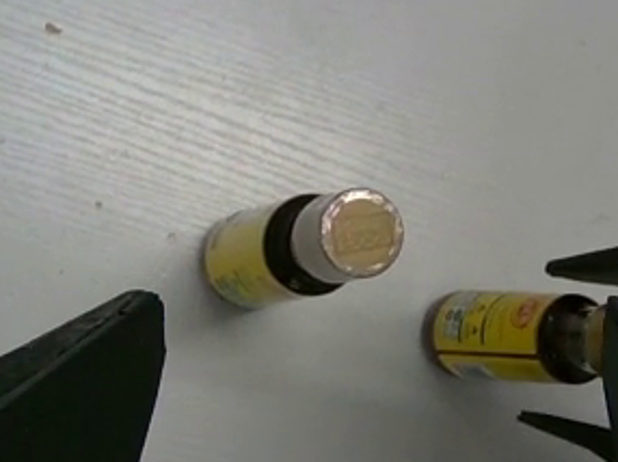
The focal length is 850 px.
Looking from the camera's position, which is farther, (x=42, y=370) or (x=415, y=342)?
(x=415, y=342)

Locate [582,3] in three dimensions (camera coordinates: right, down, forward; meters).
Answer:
(0.159, -0.132, 0.475)

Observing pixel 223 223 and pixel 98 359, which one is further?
pixel 223 223

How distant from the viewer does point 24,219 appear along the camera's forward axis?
37.6 centimetres

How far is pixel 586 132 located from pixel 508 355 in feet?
0.574

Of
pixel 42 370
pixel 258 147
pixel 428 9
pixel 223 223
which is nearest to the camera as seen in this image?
pixel 42 370

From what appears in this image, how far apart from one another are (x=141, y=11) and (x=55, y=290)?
13.2 centimetres

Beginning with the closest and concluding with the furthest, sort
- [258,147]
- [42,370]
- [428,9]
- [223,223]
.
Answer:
[42,370], [223,223], [258,147], [428,9]

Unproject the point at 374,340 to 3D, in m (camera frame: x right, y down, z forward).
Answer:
(0.033, 0.054, 0.419)

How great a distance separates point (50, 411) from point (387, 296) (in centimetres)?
32.2

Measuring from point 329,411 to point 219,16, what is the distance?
0.196 m

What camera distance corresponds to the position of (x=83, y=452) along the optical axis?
0.393ft

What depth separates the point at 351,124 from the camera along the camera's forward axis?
0.425 metres

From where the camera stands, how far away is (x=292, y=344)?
1.333 feet

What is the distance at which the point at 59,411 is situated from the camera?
113 millimetres

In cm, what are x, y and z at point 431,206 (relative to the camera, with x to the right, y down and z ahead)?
(6.4, -1.3, 43.5)

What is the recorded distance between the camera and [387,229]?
262mm

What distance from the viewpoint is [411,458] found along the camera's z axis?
1.375 feet

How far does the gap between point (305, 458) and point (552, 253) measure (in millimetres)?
172

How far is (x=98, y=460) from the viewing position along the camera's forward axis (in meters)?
0.125

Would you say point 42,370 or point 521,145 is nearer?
point 42,370

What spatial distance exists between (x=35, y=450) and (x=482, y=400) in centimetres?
35.5

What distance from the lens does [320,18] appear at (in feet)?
1.395
